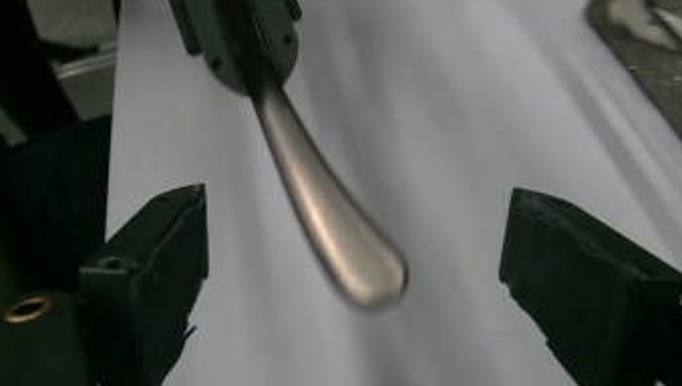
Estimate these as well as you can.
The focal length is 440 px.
point (131, 194) depth (from camera): 21.1 cm
depth at point (522, 85): 21.9 cm
distance between point (546, 358) and point (662, 171): 9.6 cm
